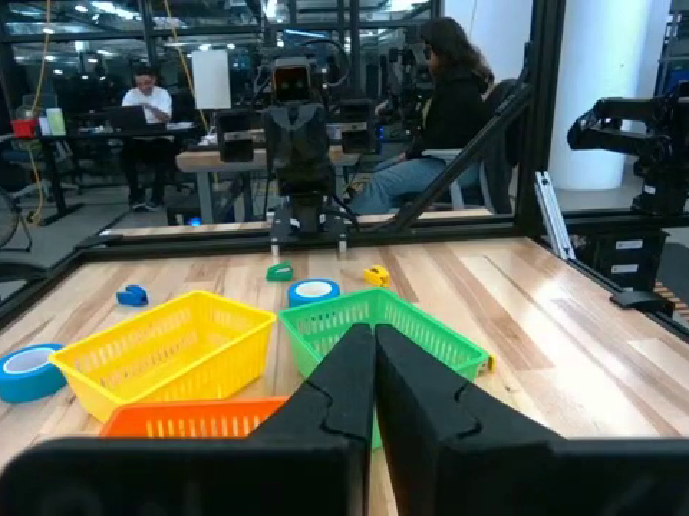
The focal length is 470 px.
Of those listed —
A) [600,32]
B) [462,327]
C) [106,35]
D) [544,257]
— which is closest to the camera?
[462,327]

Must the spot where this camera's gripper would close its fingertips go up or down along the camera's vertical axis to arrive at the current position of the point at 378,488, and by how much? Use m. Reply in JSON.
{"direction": "down", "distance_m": 0.130}

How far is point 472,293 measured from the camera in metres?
0.575

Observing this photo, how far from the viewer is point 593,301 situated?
0.544 meters

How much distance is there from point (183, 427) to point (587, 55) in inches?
156.68

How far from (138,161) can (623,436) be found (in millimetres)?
3806

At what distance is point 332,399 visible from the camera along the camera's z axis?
6.8 centimetres

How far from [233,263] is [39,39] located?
4.207 metres

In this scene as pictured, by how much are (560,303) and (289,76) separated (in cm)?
41.5

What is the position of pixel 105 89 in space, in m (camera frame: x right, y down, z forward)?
(-2.025, -1.428, 3.871)

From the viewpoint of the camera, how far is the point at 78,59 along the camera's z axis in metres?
3.790

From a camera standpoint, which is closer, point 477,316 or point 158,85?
point 477,316

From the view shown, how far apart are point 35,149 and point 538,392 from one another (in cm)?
414.9

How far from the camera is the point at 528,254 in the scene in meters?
0.693

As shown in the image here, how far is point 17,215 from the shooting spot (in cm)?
326.2

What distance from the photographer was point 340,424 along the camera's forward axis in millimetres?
61

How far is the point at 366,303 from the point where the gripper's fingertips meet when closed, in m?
0.347

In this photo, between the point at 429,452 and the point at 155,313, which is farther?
the point at 155,313

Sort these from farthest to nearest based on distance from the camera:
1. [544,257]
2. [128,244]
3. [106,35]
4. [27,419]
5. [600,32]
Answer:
[106,35]
[600,32]
[128,244]
[544,257]
[27,419]

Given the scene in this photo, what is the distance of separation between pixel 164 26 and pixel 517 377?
4.315 meters

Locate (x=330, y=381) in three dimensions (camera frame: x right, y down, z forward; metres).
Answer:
(-0.002, 0.020, 0.074)

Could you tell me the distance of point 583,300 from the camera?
549 millimetres

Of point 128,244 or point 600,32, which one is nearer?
point 128,244

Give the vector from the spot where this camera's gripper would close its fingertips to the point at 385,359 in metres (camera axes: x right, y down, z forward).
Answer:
(0.000, -0.001, -0.023)

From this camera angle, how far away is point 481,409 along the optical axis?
0.216 ft

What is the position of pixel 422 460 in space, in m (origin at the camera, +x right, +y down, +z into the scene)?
(0.012, 0.030, 0.068)

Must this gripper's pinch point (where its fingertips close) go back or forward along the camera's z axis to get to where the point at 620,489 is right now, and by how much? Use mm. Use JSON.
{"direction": "back", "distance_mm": 73}
